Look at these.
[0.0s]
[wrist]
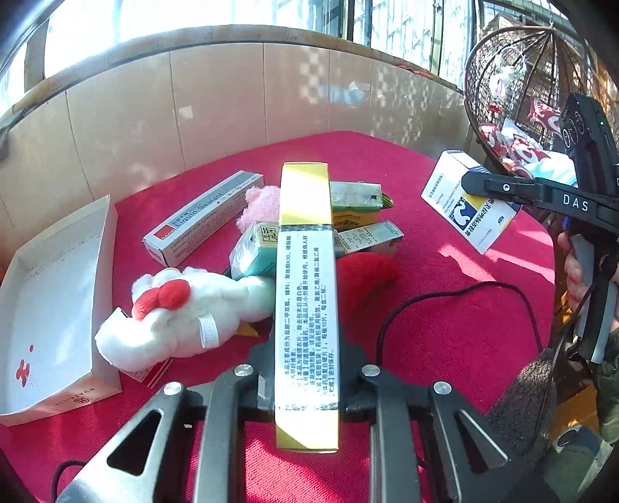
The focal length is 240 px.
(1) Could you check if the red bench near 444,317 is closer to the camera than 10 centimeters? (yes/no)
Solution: No.
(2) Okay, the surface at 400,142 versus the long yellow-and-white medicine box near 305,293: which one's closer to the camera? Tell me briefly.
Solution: It's the long yellow-and-white medicine box near 305,293.
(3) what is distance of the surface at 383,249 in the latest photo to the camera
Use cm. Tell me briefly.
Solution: It's about 20.6 centimeters away.
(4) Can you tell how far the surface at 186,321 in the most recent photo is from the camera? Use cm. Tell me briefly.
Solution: It's 9.9 centimeters away.
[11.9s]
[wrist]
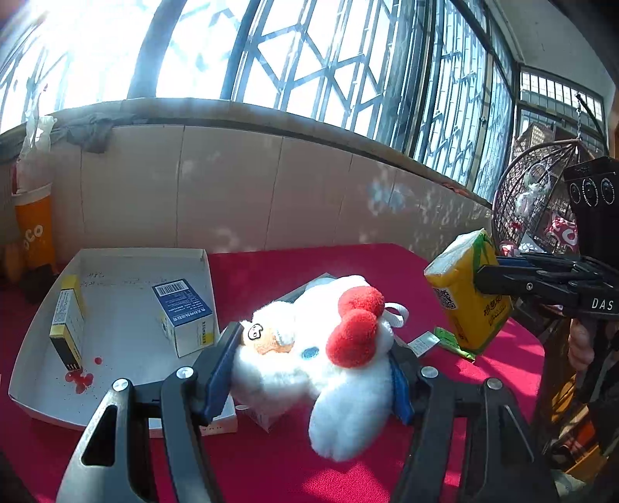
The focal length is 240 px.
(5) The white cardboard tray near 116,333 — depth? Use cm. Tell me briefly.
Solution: I'd estimate 22.1 centimeters.
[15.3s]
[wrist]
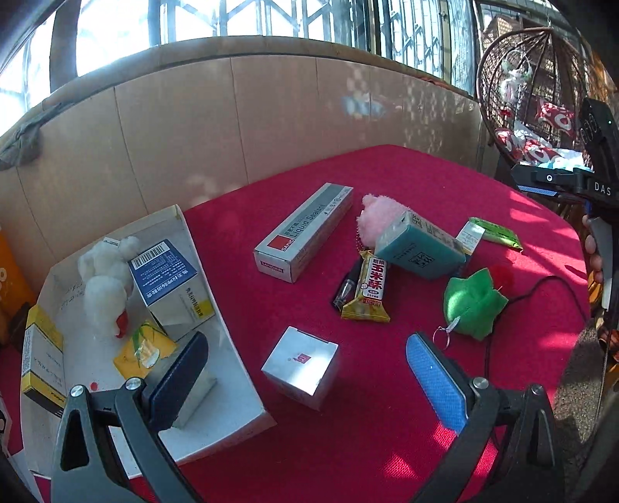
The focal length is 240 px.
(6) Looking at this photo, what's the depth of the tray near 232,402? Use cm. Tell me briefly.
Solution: 14.2 centimeters from the camera.
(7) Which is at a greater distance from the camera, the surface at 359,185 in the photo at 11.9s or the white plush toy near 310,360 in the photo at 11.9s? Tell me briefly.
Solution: It's the surface at 359,185 in the photo at 11.9s.
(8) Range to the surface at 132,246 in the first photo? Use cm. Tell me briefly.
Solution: 24.5 centimeters.
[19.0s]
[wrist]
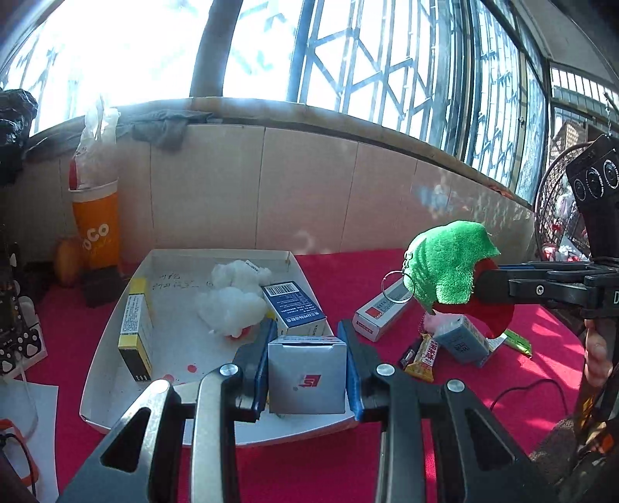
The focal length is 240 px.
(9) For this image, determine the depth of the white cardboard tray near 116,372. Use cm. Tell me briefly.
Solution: It's 17.7 centimeters away.
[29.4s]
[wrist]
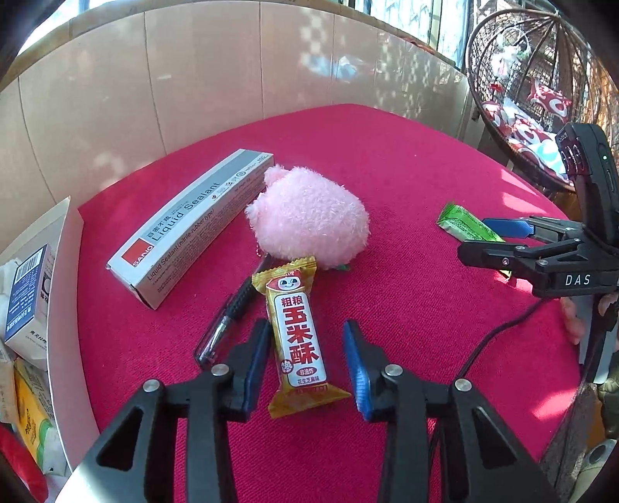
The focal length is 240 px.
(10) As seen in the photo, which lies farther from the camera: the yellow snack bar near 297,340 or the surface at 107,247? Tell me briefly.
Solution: The surface at 107,247, I'd say.
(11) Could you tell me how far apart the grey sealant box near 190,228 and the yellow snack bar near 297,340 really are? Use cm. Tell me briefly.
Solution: I get 10.5 centimeters.
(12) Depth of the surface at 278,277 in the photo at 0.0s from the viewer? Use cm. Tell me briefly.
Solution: About 8.3 centimeters.
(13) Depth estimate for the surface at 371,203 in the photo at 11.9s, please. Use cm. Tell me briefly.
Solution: Approximately 65.8 centimeters.
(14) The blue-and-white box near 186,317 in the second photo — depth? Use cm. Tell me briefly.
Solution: Maybe 22.3 centimeters.
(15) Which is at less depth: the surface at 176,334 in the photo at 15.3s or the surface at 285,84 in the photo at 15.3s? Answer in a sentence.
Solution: Pretty sure it's the surface at 176,334 in the photo at 15.3s.
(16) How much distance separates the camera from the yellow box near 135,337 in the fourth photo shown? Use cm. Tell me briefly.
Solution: About 17.1 centimeters.
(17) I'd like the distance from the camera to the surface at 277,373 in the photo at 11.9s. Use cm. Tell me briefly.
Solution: Estimated at 8.6 centimeters.
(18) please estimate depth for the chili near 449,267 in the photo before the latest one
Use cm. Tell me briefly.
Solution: 10.4 centimeters, roughly.
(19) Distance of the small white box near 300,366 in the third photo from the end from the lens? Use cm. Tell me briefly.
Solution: I'd estimate 11.8 centimeters.
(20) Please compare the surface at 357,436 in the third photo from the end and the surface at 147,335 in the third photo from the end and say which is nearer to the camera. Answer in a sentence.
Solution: The surface at 357,436 in the third photo from the end is in front.
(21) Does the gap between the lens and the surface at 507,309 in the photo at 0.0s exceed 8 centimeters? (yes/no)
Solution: Yes.
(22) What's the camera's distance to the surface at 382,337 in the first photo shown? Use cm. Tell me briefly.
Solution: About 17.0 centimeters from the camera.
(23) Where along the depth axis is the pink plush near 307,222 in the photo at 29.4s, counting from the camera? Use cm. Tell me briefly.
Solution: 13.2 centimeters, roughly.
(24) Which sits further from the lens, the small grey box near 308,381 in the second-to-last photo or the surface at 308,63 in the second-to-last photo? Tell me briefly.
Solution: That's the surface at 308,63 in the second-to-last photo.
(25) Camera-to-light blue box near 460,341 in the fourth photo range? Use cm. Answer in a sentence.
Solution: The camera is 24.2 centimeters from the light blue box near 460,341 in the fourth photo.
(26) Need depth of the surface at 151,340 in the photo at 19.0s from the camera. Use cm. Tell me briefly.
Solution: Maybe 22.9 centimeters.
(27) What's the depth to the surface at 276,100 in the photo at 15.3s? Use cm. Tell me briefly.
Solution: That's 37.7 centimeters.
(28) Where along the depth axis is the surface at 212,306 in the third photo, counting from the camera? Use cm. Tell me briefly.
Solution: Its depth is about 19.4 centimeters.
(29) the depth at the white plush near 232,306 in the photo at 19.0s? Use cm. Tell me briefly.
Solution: Estimated at 23.6 centimeters.
